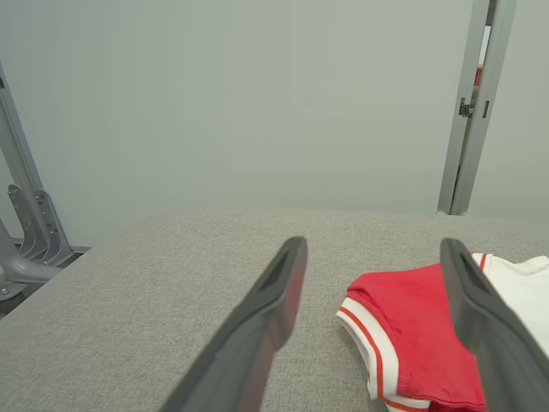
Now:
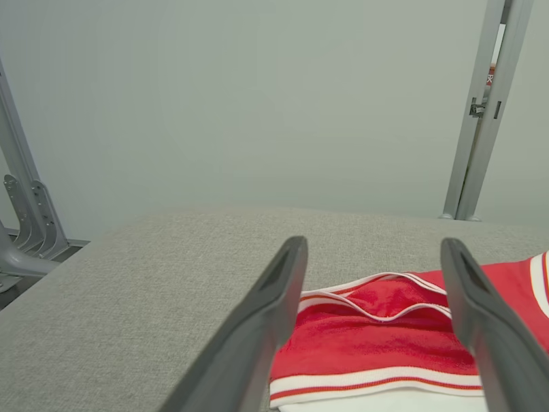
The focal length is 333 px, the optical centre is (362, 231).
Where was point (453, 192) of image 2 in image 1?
[446, 189]
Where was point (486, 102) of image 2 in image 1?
[475, 102]
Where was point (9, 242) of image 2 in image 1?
[14, 250]
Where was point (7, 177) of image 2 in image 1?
[11, 187]
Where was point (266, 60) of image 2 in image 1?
[261, 67]
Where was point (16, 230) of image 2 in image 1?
[21, 239]
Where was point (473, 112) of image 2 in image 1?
[463, 112]
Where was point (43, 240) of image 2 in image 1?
[47, 247]
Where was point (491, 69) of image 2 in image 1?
[478, 70]
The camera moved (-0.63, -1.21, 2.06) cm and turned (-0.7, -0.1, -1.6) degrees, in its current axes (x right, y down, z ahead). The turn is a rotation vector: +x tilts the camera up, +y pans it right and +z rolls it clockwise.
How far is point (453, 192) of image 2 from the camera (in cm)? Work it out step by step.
Match in image 1: (446, 189)
Lens distortion: small
Without the rotation = (446, 189) rotated by (0.7, 0.1, 1.6) degrees = (448, 187)
Shift in x = 448 - 453 = -5 px, too small to triangulate
Depth ~ 76.9 cm
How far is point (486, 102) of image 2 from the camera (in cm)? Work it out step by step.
Match in image 1: (475, 102)
Lens distortion: small
Without the rotation = (475, 102) rotated by (0.7, 0.1, 1.6) degrees = (480, 100)
Shift in x = 480 - 486 = -6 px, too small to triangulate
Depth ~ 67.5 cm
